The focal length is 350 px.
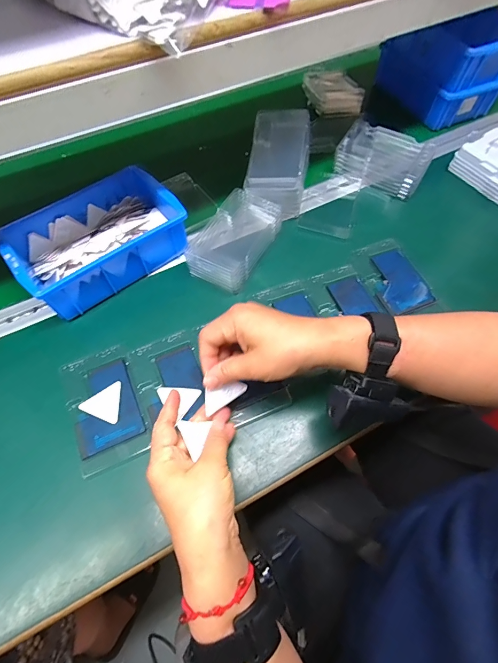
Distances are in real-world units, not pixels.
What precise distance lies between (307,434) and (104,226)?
365 mm

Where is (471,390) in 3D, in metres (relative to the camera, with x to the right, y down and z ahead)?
(0.196, 0.052, 0.307)

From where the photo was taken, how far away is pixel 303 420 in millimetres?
366

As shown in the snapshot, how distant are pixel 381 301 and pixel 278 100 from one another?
47.2 centimetres

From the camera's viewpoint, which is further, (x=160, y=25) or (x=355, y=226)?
(x=355, y=226)

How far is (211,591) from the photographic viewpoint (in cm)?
23.7

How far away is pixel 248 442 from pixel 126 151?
0.557 metres

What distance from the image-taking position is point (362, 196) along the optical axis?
53.8 cm

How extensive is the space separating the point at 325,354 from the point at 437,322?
0.112 meters

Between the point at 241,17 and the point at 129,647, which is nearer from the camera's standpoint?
the point at 241,17

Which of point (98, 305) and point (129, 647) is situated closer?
point (98, 305)

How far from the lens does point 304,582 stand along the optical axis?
0.305 meters

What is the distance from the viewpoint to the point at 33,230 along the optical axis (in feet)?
1.442

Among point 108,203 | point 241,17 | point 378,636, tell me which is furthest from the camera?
point 108,203

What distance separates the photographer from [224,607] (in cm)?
23.6

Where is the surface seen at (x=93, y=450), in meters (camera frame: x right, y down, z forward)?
(-0.156, 0.119, 0.348)

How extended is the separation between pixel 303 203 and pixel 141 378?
34.7 cm

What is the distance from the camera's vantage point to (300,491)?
0.461m

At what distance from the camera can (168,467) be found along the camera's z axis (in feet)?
0.912

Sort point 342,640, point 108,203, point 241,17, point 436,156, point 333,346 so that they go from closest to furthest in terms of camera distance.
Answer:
point 333,346 < point 241,17 < point 342,640 < point 108,203 < point 436,156

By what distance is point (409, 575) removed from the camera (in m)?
0.234

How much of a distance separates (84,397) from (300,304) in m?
0.268

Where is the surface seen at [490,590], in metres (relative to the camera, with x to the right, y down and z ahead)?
(0.140, 0.150, 0.201)
